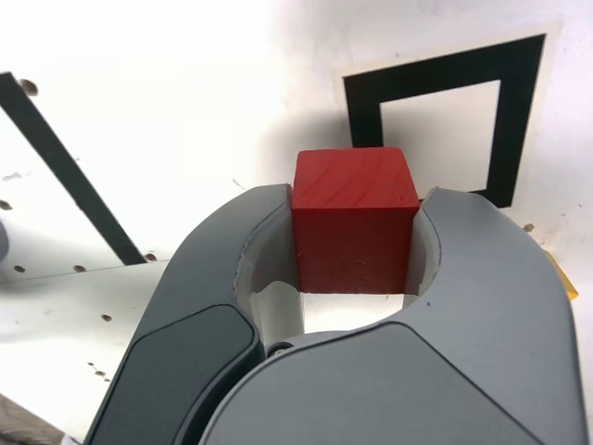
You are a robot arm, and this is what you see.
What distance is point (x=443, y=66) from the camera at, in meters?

0.183 meters

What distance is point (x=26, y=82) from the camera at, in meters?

0.194 meters

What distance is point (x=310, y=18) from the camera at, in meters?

0.171 meters

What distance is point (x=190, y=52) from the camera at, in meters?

0.182 meters

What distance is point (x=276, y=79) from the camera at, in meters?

0.190 meters

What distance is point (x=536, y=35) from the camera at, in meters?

0.173 meters

